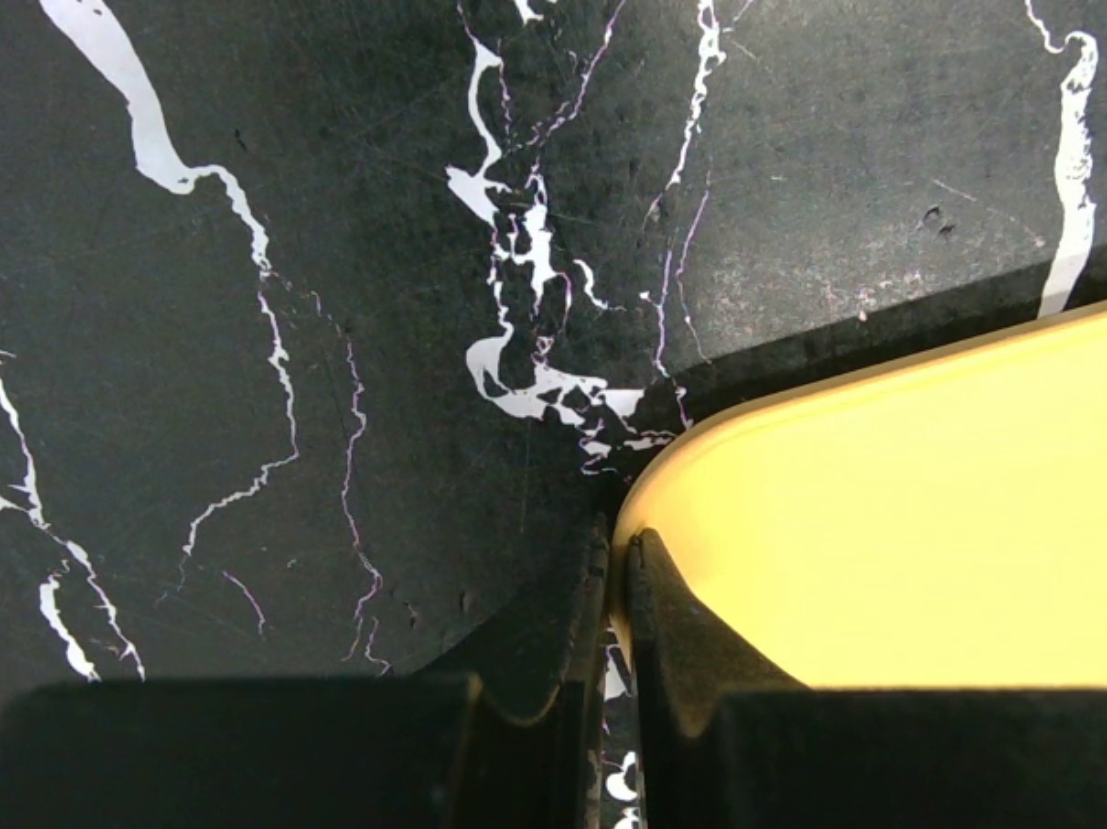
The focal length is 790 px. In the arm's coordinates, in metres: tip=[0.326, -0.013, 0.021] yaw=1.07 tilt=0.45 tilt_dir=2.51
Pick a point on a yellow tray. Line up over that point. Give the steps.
Yellow tray: at (948, 520)
Spot straight below the gripper: (616, 531)
Error right in the image ≈ 0.066 m
Error up in the image ≈ 0.001 m
Image right, in the arm's axes = (cos(yaw), sin(yaw)) = (cos(1.07), sin(1.07)) = (0.480, 0.877)
Image up, in the arm's axes = (-sin(yaw), cos(yaw)) = (-0.877, 0.480)
Move = error right × image right + error up × image up = 0.066 × (0.480, 0.877) + 0.001 × (-0.877, 0.480) = (0.031, 0.058) m
Goal = tip + move = (0.326, -0.013) + (0.031, 0.058) = (0.357, 0.045) m
Distance to move = √(0.031² + 0.058²) = 0.066 m
Lined up before moving (within 0.02 m)? 0.066 ≥ 0.02, so no
